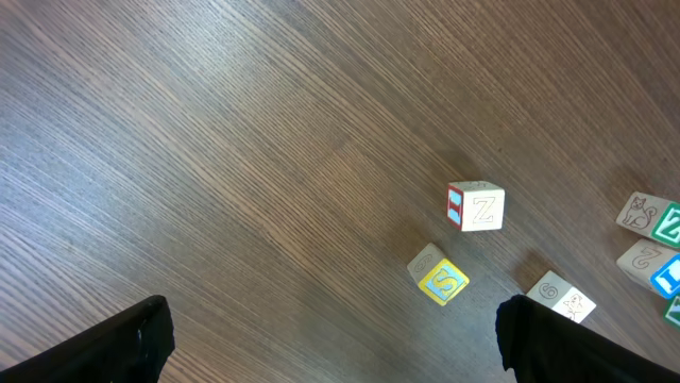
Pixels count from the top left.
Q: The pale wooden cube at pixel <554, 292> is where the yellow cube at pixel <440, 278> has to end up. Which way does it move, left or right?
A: right
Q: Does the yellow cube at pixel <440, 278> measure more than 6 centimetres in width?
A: Nope
